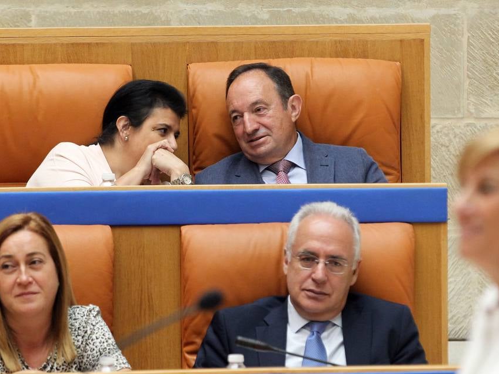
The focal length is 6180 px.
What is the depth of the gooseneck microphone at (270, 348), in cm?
1373.9
